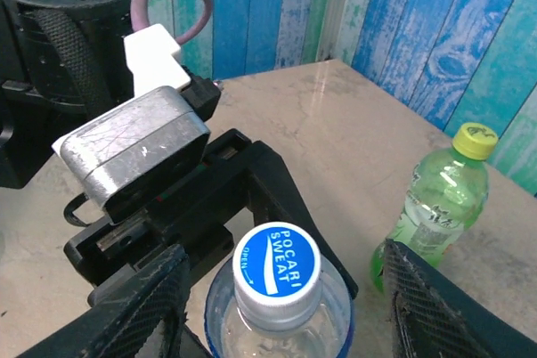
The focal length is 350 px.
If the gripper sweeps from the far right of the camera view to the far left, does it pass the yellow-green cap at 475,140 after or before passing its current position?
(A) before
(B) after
(A)
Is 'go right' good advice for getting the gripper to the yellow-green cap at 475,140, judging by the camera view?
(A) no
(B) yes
(B)
